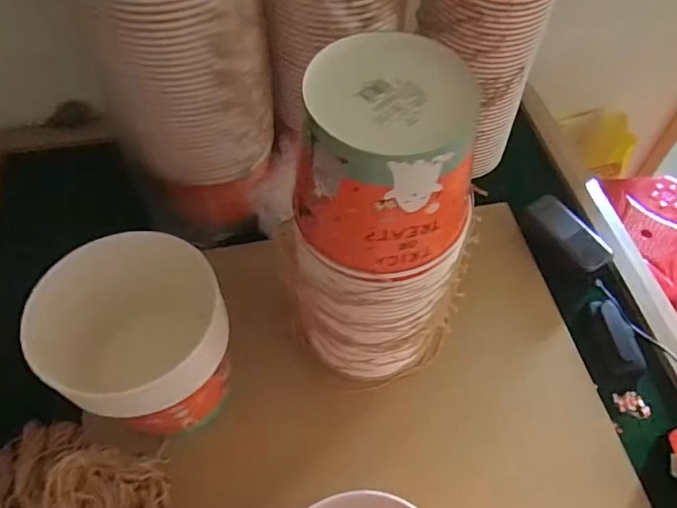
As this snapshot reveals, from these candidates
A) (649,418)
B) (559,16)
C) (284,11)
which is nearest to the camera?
(284,11)

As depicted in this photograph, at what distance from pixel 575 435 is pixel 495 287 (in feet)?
0.690

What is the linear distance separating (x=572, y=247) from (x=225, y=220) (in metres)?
0.470

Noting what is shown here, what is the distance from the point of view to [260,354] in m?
0.631

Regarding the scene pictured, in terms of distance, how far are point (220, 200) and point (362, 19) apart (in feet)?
0.919

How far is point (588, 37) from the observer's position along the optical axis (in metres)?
1.374

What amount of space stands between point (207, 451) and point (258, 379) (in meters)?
0.090

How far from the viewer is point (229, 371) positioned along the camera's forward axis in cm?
61.6

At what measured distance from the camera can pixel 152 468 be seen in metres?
0.572

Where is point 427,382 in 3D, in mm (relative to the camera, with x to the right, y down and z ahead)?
(107, 155, 640)

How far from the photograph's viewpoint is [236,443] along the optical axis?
1.940ft

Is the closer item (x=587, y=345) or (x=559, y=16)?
(x=587, y=345)

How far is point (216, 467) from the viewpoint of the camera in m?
0.579

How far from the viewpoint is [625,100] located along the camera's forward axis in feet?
4.569

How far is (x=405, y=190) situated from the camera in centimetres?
37.7

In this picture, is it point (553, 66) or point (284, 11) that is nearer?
point (284, 11)

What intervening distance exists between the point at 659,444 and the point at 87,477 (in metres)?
0.630

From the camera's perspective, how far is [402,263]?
1.457 feet

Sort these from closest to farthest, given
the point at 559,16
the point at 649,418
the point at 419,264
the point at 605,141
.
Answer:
the point at 419,264
the point at 649,418
the point at 605,141
the point at 559,16

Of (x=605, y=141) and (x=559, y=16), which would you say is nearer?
(x=605, y=141)

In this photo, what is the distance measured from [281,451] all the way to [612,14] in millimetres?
1319

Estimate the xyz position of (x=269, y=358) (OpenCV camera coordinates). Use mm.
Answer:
(-79, 121, 632)

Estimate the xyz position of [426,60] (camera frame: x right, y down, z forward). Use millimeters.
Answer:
(69, -152, 417)
